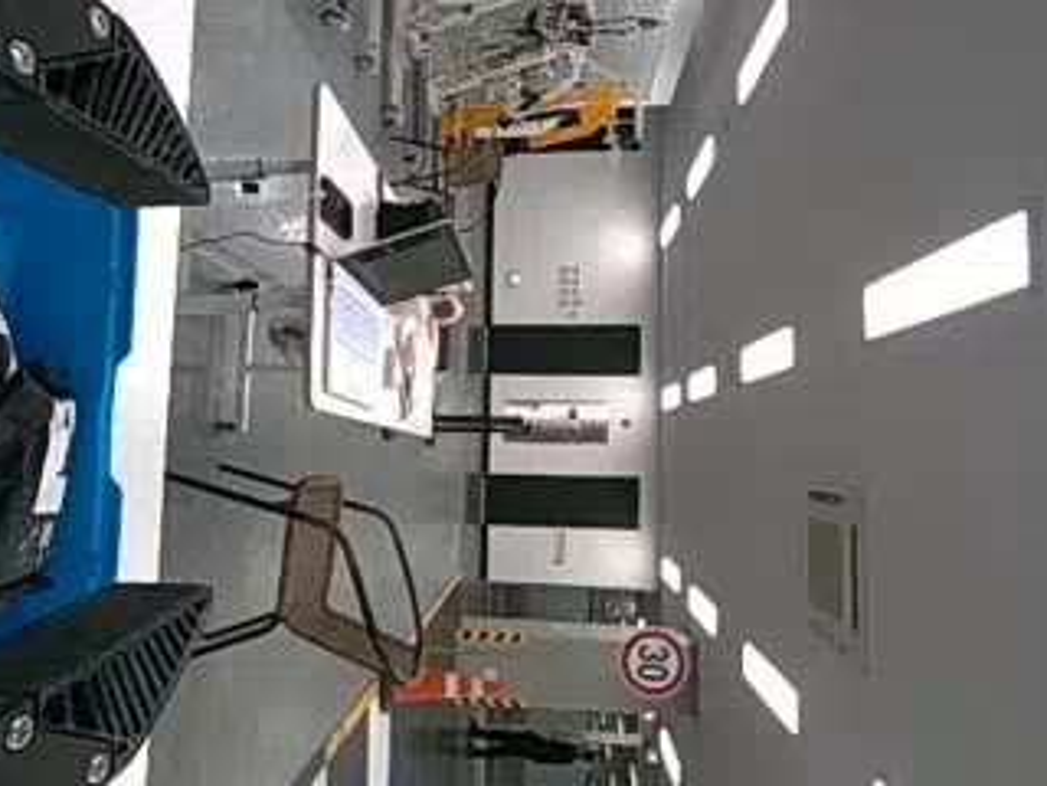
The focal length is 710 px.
> The round sign seen at (656,663) or the blue bin seen at (57,237): which one is farther away from the camera?
the round sign
> Compared to 0.9 m, is the round sign seen at (656,663) wider?
no
> What is the distance between the round sign seen at (656,663) and the blue bin seen at (57,237), measured point to point?
4.85 m
